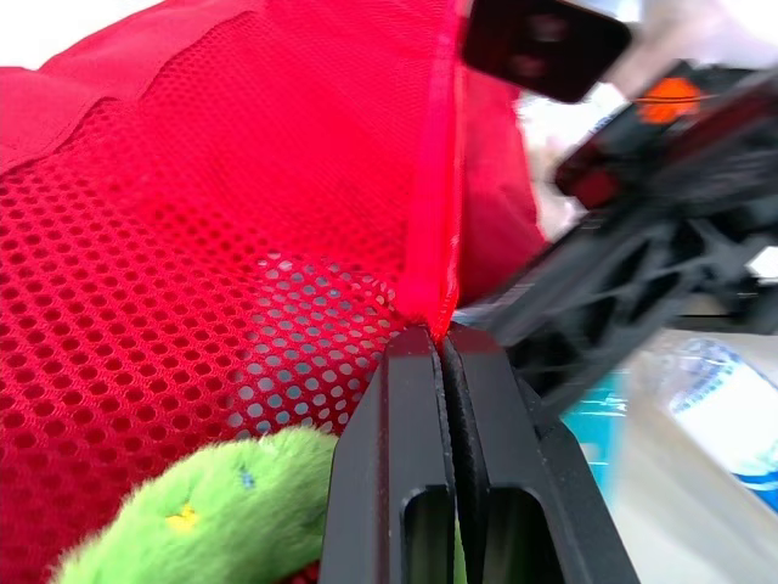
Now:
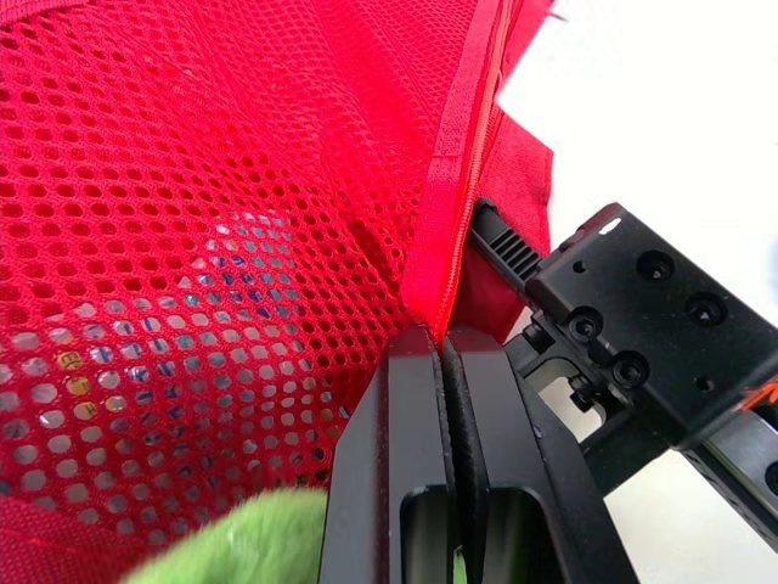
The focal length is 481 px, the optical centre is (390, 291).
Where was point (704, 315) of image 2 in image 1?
moved
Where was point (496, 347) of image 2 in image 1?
on the gripper
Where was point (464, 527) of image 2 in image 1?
on the gripper
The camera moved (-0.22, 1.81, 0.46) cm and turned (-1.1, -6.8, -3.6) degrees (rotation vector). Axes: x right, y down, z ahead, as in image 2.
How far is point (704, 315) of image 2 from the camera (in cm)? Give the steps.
In image 1: it moved, so can't triangulate
Depth ≈ 9.6 cm
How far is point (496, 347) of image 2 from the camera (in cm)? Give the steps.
In image 1: it moves with the camera, so can't triangulate
Depth ≈ 8.7 cm
